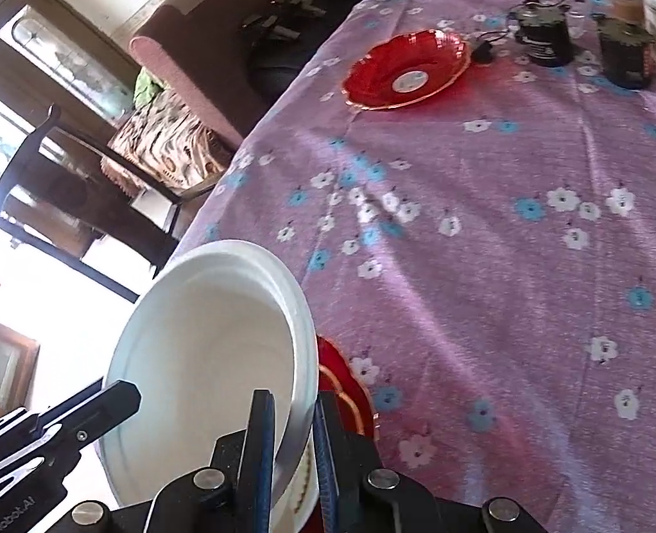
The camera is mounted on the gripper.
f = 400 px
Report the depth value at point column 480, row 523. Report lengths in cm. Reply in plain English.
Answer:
From the lens, point column 480, row 523 is about 6.2cm away.
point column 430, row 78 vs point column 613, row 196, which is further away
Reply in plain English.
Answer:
Between point column 430, row 78 and point column 613, row 196, the more distant from the lens is point column 430, row 78.
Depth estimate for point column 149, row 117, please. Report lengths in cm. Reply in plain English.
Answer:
Looking through the camera, point column 149, row 117 is about 220.7cm away.
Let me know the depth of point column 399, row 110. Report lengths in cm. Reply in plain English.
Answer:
The depth of point column 399, row 110 is 40.5cm.
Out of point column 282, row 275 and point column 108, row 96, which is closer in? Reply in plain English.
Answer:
In this photo, of point column 282, row 275 and point column 108, row 96, the one closer to the camera is point column 282, row 275.
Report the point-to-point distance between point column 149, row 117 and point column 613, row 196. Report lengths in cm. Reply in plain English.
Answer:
Point column 149, row 117 and point column 613, row 196 are 254.7cm apart.
